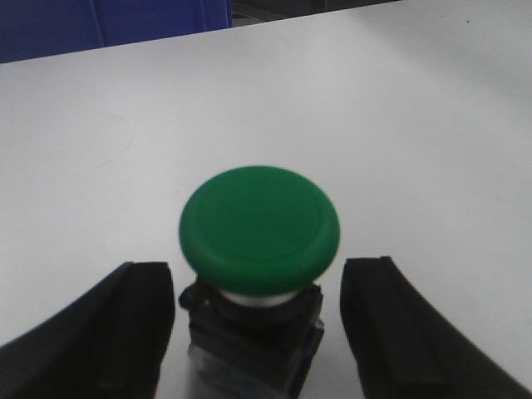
width of the green button located at [259, 228] in scene: 3.7 centimeters
distance from camera to the green button located at [259, 228]: 9.2 centimeters
